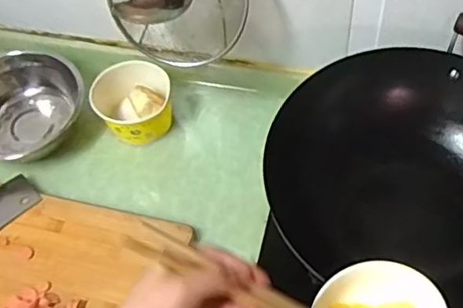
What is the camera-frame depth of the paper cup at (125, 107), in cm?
83.4
